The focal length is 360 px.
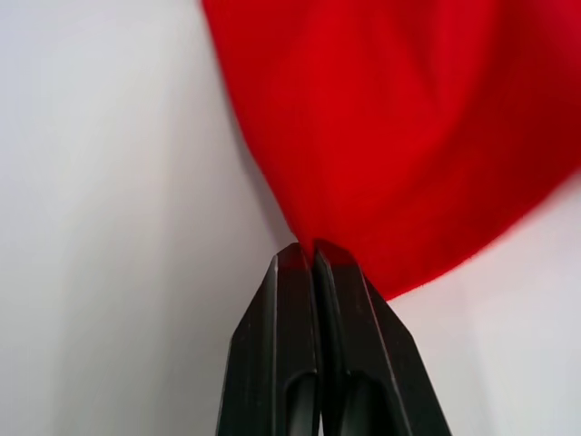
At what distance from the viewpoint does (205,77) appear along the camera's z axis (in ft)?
0.479

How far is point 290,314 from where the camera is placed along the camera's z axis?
0.062m

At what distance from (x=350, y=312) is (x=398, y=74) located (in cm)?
11.0

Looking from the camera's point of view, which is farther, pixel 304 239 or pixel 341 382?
pixel 304 239

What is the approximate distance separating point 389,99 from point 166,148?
88 millimetres

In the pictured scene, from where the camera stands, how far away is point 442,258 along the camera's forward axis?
11.0 centimetres

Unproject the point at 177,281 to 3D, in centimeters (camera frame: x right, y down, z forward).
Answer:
(-3.8, 2.2, 11.8)

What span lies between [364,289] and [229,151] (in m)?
0.084

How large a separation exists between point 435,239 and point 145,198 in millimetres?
101

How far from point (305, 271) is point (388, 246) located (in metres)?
0.047

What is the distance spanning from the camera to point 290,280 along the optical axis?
0.069m

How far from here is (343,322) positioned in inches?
2.46

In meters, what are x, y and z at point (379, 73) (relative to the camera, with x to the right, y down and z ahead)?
(0.035, -0.056, 0.139)

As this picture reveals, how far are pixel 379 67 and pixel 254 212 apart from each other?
0.077 m

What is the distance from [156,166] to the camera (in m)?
0.134

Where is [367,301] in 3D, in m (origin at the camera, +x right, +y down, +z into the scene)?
(0.014, 0.016, 0.066)

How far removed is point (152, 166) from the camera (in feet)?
0.439

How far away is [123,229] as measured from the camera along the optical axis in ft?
0.414

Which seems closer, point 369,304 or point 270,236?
point 369,304

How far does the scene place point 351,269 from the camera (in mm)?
73
